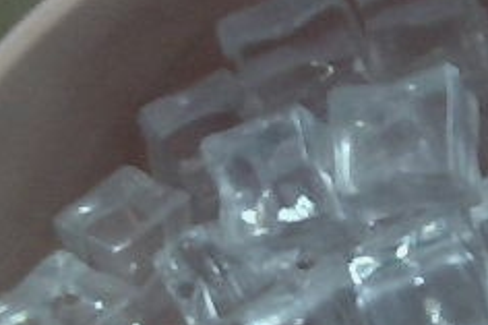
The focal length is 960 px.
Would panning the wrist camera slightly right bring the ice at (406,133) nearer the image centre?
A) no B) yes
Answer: B) yes
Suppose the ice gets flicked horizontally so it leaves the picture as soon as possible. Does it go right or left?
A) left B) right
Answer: B) right
